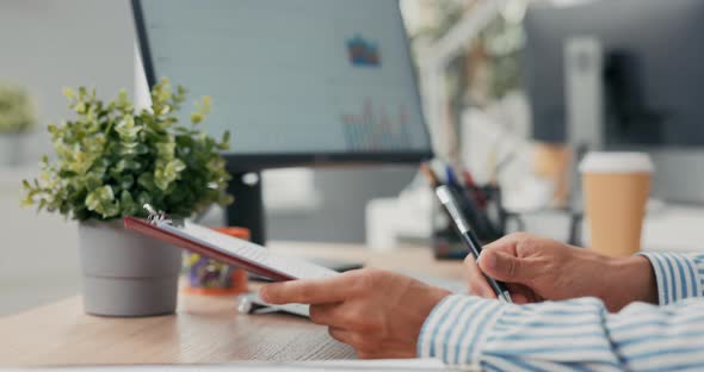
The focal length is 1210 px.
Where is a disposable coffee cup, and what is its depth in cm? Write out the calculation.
Location: (616, 199)
Edges: (615, 255), (617, 153)
Span in pixels = sqrt((617 - 615)^2 + (255 - 153)^2) = 102 px
Real span: about 13.5 cm
Distance from the camera = focal length * real span / span in pixels = 1210 * 13.5 / 102 = 160.1 cm
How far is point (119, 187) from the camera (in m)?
1.267
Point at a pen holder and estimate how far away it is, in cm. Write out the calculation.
Location: (477, 218)
Edges: (432, 245), (501, 202)
Span in pixels = sqrt((501 - 432)^2 + (245 - 202)^2) = 81 px
Real span: about 12.0 cm
Distance from the camera = focal length * real span / span in pixels = 1210 * 12.0 / 81 = 179.3 cm
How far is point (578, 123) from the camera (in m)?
2.301
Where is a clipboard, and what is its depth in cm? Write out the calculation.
Location: (226, 248)
Edges: (125, 217), (335, 274)
Span in pixels = sqrt((335 - 125)^2 + (274 - 217)^2) = 218 px
Real span: about 20.5 cm
Distance from the camera = focal length * real span / span in pixels = 1210 * 20.5 / 218 = 113.8 cm
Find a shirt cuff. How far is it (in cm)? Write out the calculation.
Location: (458, 329)
Edges: (419, 355), (498, 301)
Span in pixels = sqrt((498 - 419)^2 + (355 - 301)^2) = 96 px
Real span: about 8.2 cm
Distance from the camera = focal length * real span / span in pixels = 1210 * 8.2 / 96 = 103.4 cm
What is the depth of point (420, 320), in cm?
106.9
